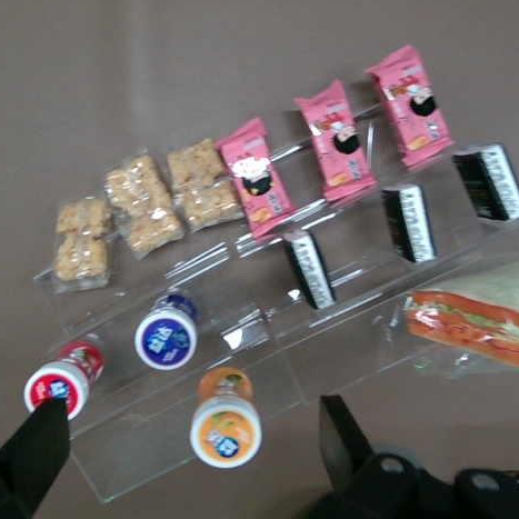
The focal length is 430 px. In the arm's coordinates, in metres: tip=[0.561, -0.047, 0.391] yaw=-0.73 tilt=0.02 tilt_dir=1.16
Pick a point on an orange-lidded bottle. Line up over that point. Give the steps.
Orange-lidded bottle: at (227, 428)
Going straight down, the gripper lands at: (221, 261)
Gap right in the image ≈ 0.007 m
Gap up in the image ≈ -0.102 m
Image right, in the arm's axes = (cos(yaw), sin(yaw)) = (cos(-0.73), sin(-0.73)) = (0.745, -0.667)
Image up, in the arm's axes = (-sin(yaw), cos(yaw)) = (0.667, 0.745)
Move = gap right * image right + gap up * image up = 0.007 * (0.745, -0.667) + (-0.102) * (0.667, 0.745) = (-0.063, -0.081) m
Target = tip + move = (0.561, -0.047) + (-0.063, -0.081) = (0.498, -0.128) m
Length of the move = sqrt((-0.063)^2 + (-0.081)^2) = 0.103 m
Lined up to begin with (within 0.02 m)? 0.103 >= 0.02, so no
